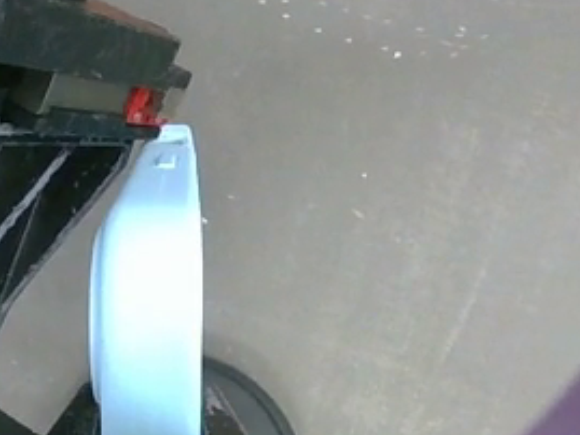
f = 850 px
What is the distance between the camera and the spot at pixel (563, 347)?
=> Close to 15.0 in.
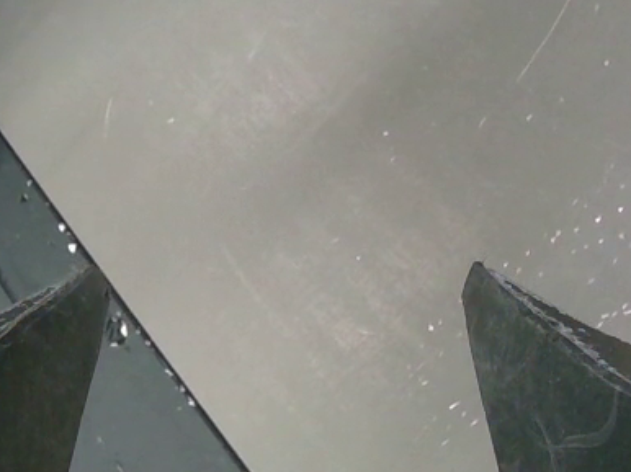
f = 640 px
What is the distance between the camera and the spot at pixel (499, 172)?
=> Close to 13.6 in.
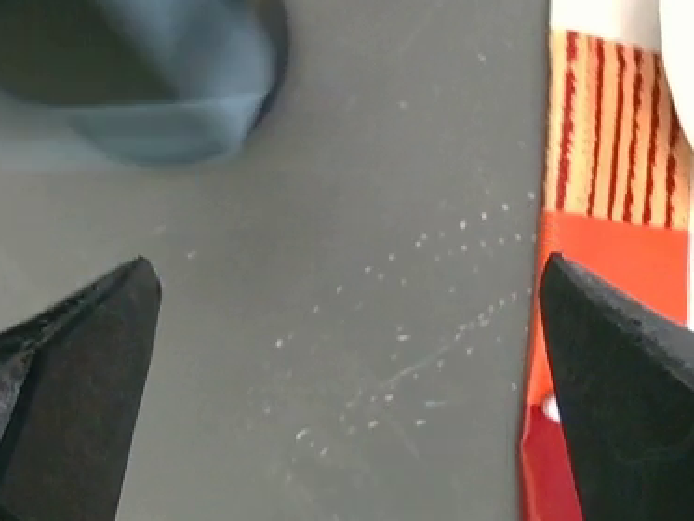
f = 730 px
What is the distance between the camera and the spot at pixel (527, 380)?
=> Close to 13.9 in.
